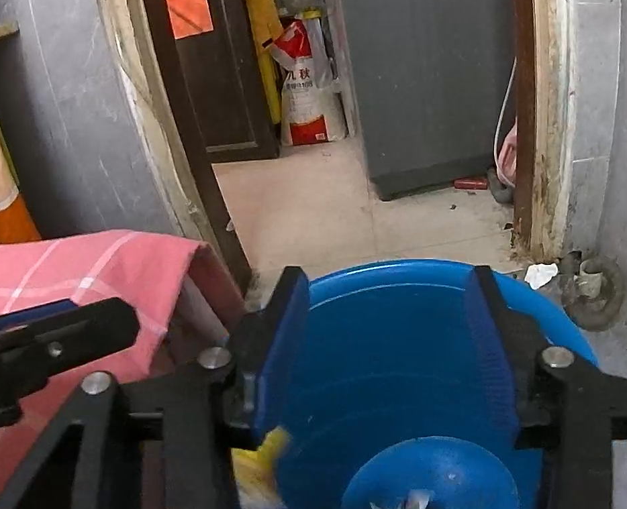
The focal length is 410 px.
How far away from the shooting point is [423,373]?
0.382m

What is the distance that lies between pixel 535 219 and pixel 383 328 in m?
0.593

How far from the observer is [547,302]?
25.0 centimetres

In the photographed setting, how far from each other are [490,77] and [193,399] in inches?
42.15

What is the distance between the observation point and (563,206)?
0.705 meters

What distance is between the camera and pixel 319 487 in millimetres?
396

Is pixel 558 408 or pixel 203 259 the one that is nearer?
pixel 558 408

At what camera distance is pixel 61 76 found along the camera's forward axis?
592 mm

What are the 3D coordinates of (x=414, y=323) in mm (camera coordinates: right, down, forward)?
(84, 60, 342)

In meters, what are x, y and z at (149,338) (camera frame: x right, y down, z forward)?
(-0.104, 0.056, 0.244)

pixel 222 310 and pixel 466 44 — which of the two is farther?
pixel 466 44

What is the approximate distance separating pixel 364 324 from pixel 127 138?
55.7cm

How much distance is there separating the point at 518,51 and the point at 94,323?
0.796 m

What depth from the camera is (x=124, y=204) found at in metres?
0.752

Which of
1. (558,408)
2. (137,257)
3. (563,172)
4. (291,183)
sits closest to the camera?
(558,408)

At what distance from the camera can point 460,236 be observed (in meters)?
0.969

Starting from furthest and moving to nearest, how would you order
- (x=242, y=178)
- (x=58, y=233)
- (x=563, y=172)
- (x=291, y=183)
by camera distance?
1. (x=242, y=178)
2. (x=291, y=183)
3. (x=58, y=233)
4. (x=563, y=172)

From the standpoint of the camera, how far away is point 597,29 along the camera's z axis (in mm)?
479

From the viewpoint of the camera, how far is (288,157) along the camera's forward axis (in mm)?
1525

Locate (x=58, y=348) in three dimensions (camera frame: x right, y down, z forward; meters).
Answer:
(-0.082, 0.033, 0.112)

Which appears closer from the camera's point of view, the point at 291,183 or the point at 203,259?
the point at 203,259

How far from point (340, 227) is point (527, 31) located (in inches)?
27.19

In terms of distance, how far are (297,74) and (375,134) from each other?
57.9 cm
